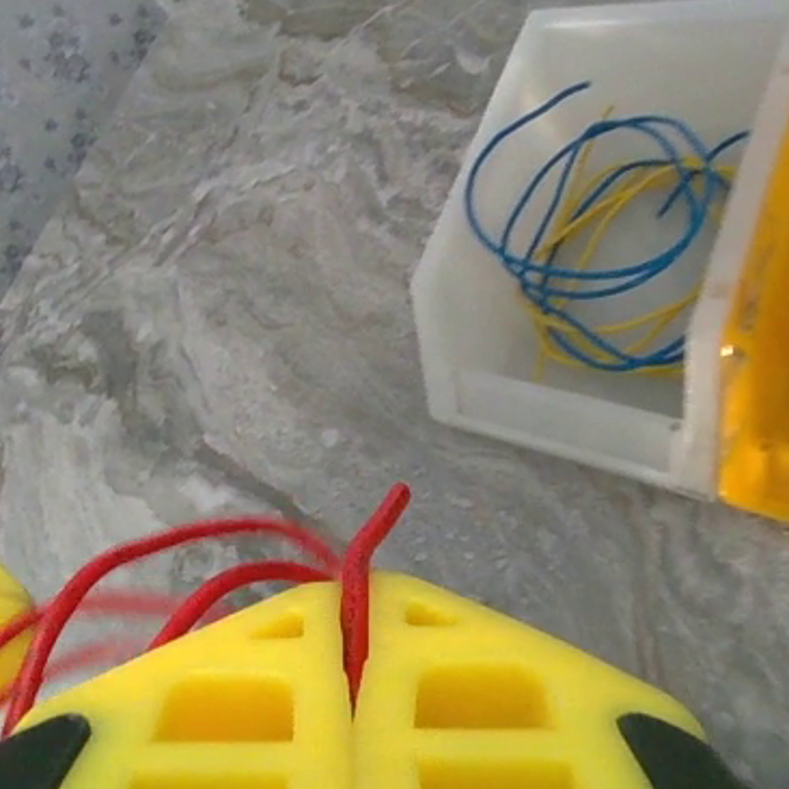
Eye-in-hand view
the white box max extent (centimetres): 18
